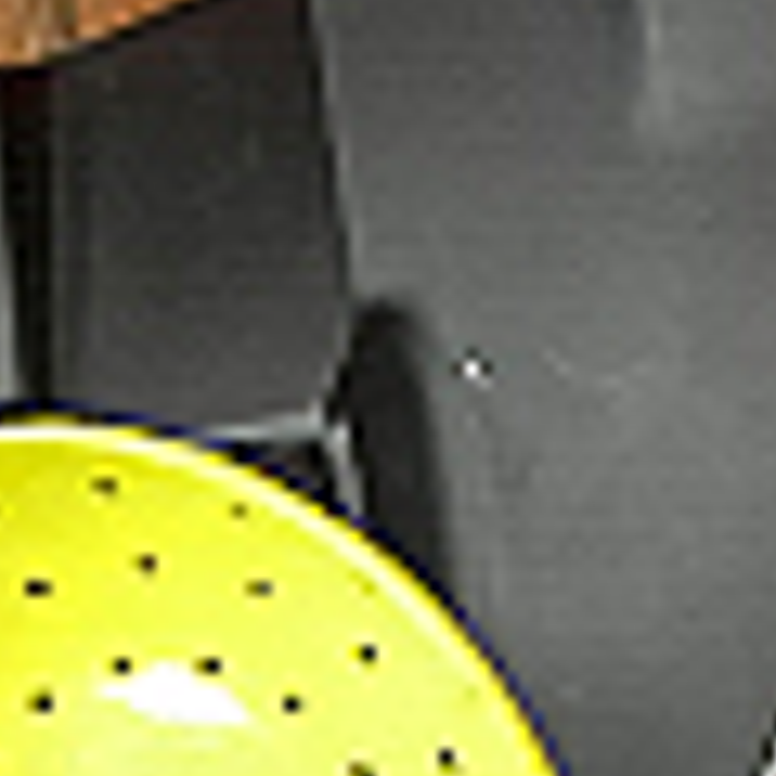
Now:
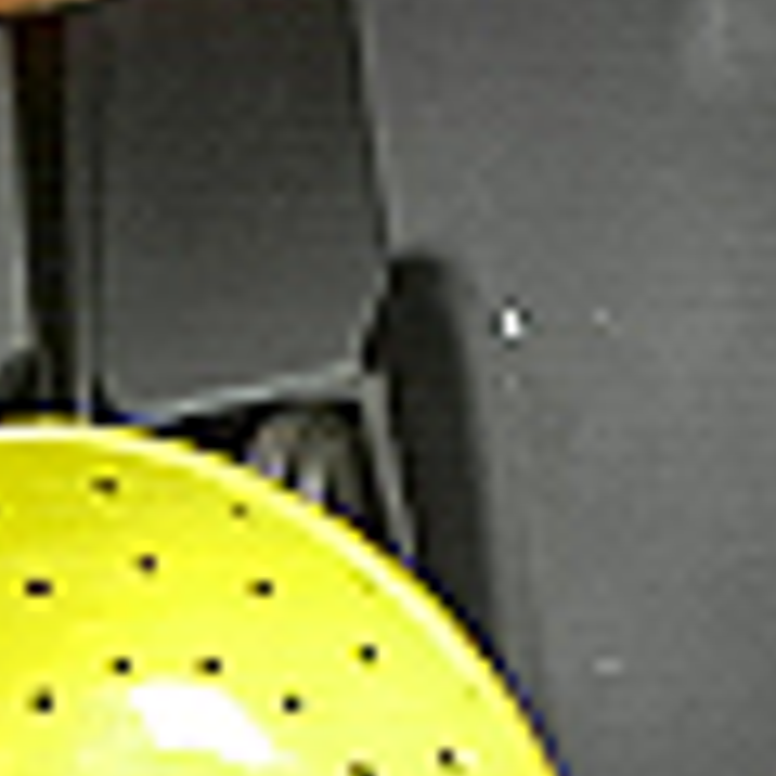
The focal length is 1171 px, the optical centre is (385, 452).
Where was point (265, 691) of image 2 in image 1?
moved
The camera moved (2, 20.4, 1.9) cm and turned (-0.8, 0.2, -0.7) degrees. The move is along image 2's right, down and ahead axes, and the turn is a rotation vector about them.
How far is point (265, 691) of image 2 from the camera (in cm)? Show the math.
Match in image 1: it moved, so can't triangulate
Depth ~ 14.4 cm
